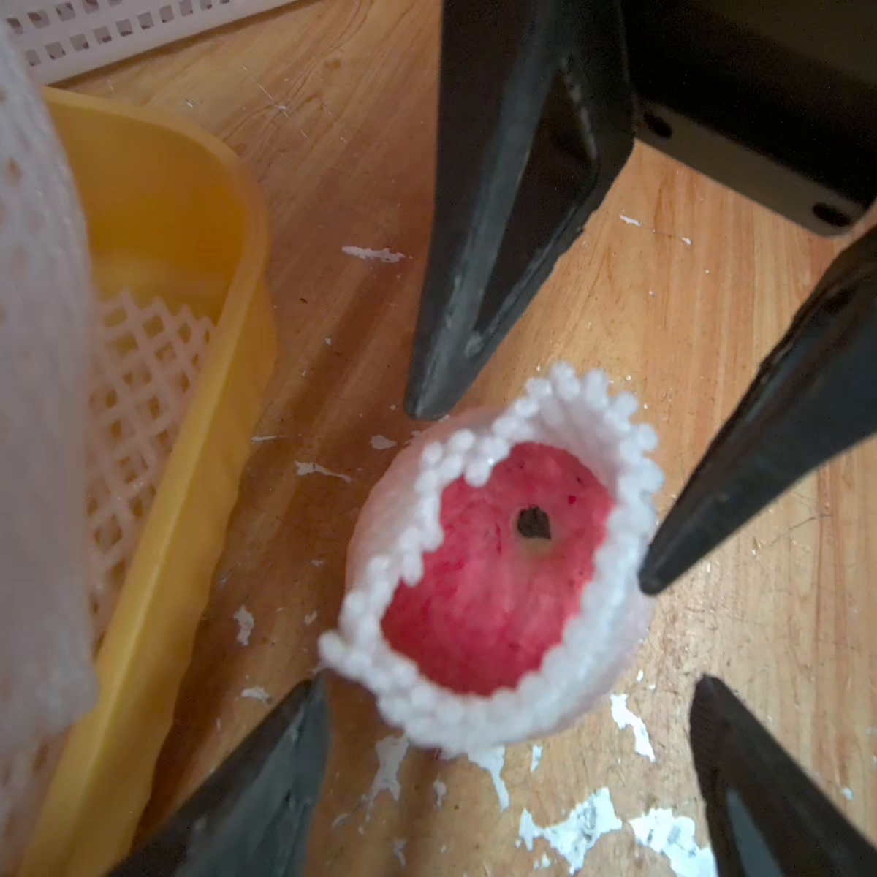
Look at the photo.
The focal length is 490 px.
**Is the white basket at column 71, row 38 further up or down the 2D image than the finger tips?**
up

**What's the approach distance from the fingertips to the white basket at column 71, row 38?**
roughly 0.217 m

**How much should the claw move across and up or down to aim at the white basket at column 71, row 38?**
left 0.204 m and up 0.135 m

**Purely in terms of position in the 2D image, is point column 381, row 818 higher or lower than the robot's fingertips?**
lower

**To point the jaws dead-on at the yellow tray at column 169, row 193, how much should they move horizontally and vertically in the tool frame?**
left 0.121 m and up 0.078 m

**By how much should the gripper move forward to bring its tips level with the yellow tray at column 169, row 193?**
roughly 0.126 m

